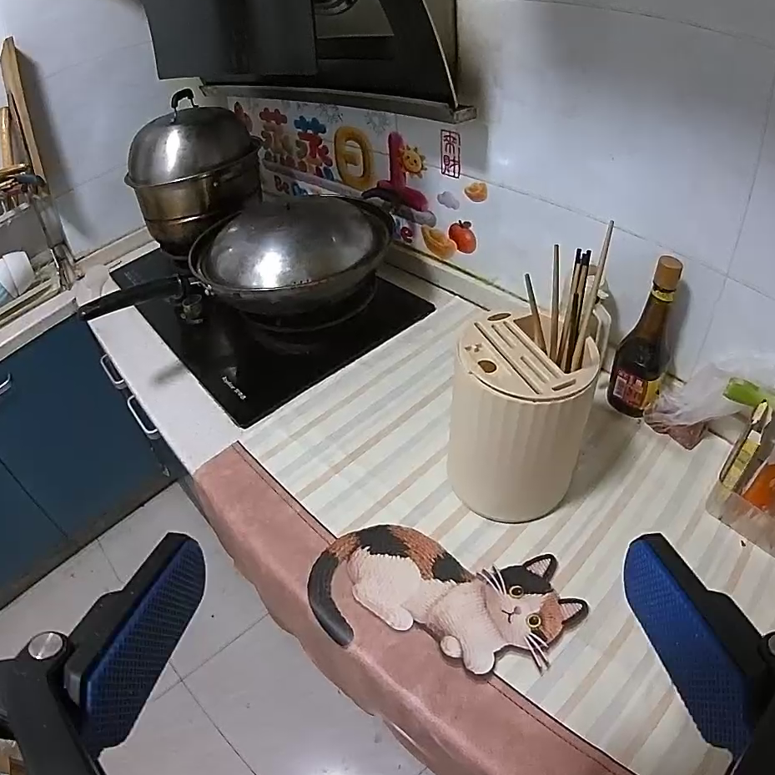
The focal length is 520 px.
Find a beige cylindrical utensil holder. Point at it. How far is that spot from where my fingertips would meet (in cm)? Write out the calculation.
Where the fingertips would meet: at (412, 518), depth ≈ 13.1 cm
Beige cylindrical utensil holder: at (520, 413), depth ≈ 47.1 cm
Forward = object depth - fingertip depth = 47.1 - 13.1 = 34.0 cm
Right of the fingertips ≈ 10.0 cm
Down from the fingertips ≈ -0.8 cm
Distance = sqrt(forward^2 + right^2 + down^2) = sqrt(34.0^2 + 10.0^2 + (-0.8)^2) = 35.4 cm
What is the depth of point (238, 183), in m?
1.00
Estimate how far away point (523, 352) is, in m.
0.51
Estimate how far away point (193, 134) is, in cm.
90.0
